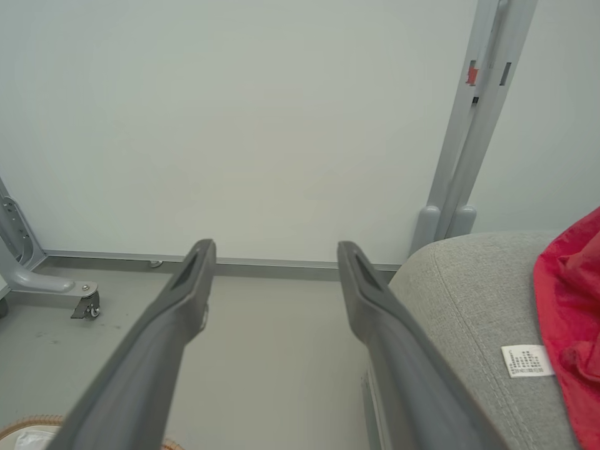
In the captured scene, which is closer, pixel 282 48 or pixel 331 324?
pixel 282 48

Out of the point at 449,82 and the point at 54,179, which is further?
the point at 54,179

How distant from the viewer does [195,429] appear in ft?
1.596

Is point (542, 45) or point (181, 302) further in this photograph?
point (542, 45)

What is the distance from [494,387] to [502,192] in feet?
1.625

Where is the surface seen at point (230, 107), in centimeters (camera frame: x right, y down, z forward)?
(-12.6, -21.3, 54.3)

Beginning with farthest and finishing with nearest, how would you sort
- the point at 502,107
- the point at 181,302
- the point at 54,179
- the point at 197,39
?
the point at 54,179
the point at 502,107
the point at 197,39
the point at 181,302

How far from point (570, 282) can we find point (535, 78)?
0.407 m

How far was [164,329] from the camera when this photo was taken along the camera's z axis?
0.072 metres

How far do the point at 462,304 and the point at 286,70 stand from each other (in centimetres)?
43.1

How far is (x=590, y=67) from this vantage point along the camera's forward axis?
0.506m

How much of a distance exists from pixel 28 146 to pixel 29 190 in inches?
4.58

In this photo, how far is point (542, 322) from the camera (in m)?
0.255

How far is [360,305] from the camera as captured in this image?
0.085 metres

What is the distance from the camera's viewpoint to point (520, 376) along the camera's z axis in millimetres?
236

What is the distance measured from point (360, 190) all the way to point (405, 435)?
23.26 inches

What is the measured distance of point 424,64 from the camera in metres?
0.510

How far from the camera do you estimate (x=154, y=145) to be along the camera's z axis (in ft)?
1.909

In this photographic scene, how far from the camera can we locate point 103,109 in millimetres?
541

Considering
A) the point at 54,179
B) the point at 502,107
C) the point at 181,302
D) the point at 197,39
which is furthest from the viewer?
the point at 54,179

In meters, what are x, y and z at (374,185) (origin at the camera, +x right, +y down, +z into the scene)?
(0.145, -0.077, 0.627)

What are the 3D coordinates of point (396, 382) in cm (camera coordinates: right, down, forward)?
(2.0, 3.3, 6.6)

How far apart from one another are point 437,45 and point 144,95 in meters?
0.502
